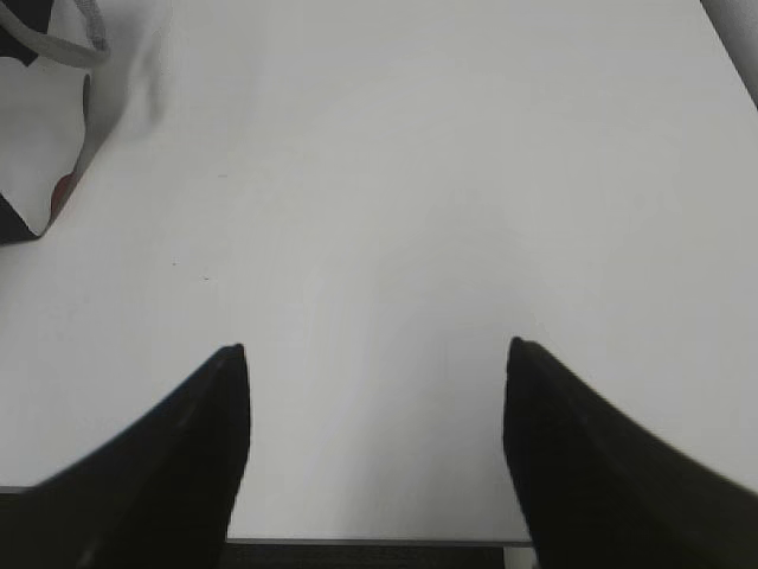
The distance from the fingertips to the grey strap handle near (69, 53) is 383 millimetres.
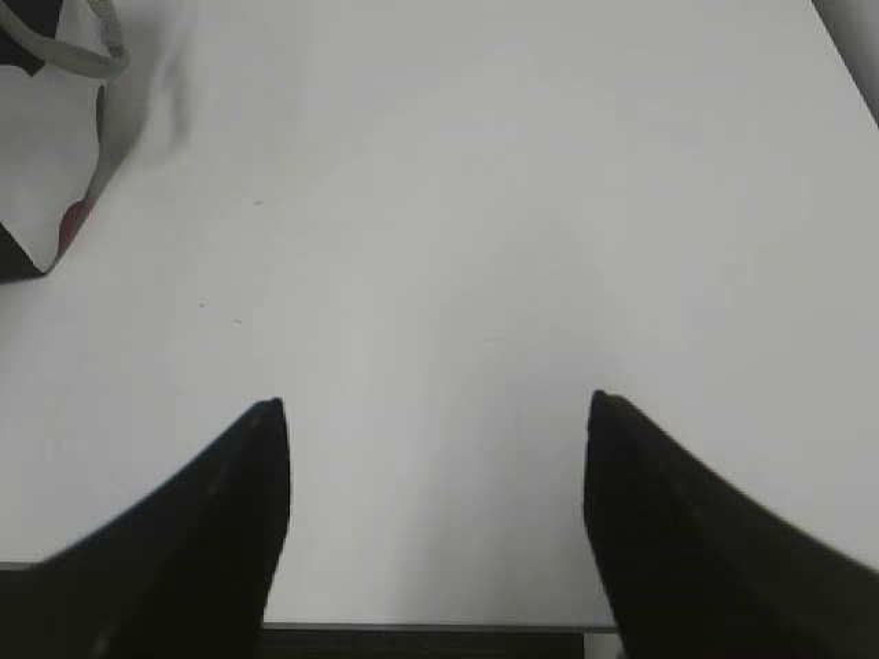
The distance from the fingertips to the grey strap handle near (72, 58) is 381 millimetres.
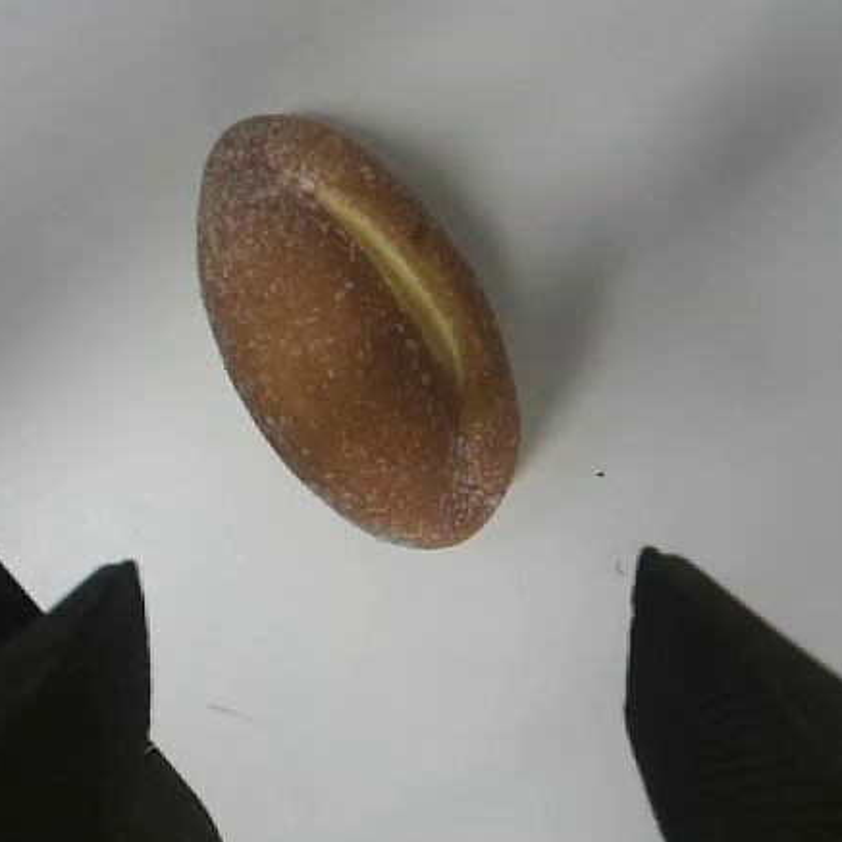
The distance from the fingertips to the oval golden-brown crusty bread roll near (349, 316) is 103 millimetres.
